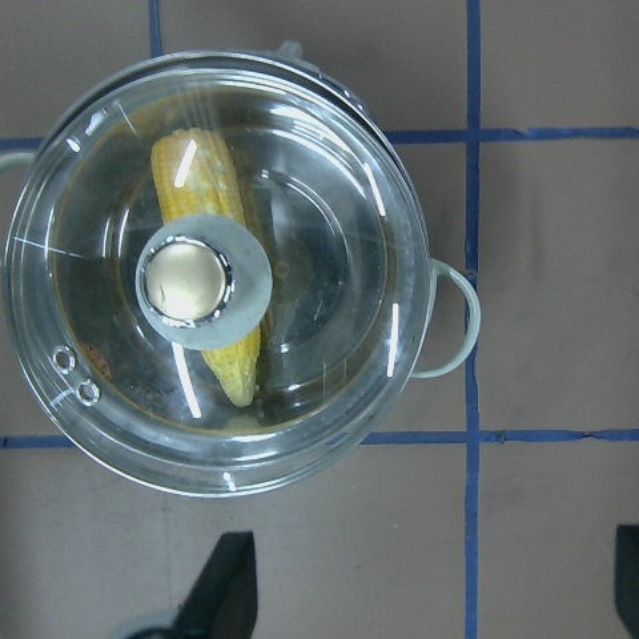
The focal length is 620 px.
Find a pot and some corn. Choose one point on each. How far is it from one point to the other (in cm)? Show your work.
Pot: pixel (221, 273), depth ≈ 28.7 cm
Corn: pixel (207, 187), depth ≈ 38.9 cm
Difference in the image plane ≈ 7.2 cm
Depth difference = 38.9 − 28.7 = 10.2 cm
Total distance = √(difference in the image plane² + depth difference²) = √(7.2² + 10.2²) = 12.5 cm
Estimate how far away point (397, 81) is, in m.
0.469
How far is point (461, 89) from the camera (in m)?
0.469
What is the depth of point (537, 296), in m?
0.485
